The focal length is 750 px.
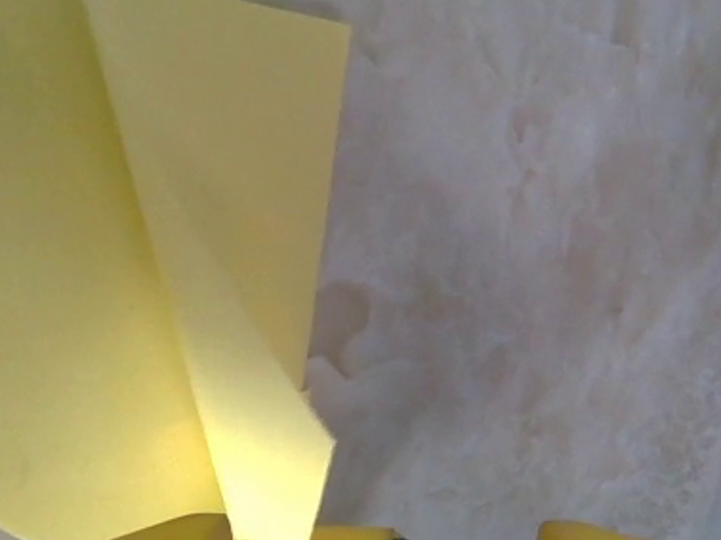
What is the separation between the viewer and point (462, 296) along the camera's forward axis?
0.890ft

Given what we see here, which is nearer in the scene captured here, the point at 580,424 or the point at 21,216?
the point at 21,216

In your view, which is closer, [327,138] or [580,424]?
[327,138]

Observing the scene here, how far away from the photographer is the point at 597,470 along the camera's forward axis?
41.9 cm

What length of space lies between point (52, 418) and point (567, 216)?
0.739ft

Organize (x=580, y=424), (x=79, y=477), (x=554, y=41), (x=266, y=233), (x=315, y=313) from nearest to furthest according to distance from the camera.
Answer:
(x=79, y=477), (x=266, y=233), (x=315, y=313), (x=554, y=41), (x=580, y=424)

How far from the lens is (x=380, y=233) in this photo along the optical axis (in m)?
0.228

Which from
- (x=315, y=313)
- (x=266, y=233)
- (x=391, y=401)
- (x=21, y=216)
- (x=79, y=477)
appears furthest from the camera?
(x=391, y=401)

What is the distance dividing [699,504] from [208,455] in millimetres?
554

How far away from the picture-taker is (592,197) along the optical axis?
33.1 centimetres

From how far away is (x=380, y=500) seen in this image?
0.861ft

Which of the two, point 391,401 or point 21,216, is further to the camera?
point 391,401

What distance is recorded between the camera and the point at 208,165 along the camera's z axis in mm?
177

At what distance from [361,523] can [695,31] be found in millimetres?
292

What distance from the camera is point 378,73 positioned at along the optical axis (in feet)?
0.696

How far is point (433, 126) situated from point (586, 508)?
0.278 meters

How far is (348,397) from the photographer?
0.236 m

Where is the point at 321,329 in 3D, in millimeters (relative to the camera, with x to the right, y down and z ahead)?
(-11, 17, 219)

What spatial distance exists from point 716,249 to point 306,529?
397 millimetres

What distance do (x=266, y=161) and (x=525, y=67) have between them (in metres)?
0.121

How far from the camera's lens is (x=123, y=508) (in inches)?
7.12

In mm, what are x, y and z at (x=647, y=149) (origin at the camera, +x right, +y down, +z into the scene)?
(140, -59, 363)

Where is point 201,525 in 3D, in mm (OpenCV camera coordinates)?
(-18, 29, 86)
